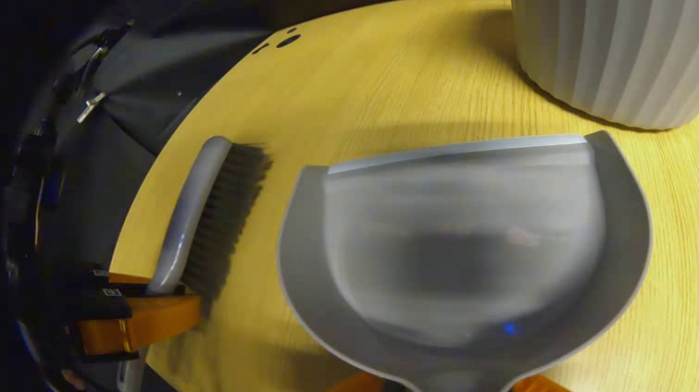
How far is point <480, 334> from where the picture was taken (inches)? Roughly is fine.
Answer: 5in
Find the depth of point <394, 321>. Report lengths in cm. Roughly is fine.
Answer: 14cm
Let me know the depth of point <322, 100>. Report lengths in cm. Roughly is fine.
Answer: 31cm
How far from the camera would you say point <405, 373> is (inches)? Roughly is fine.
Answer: 4in
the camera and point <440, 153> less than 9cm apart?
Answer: Nope
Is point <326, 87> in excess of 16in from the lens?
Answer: Nope
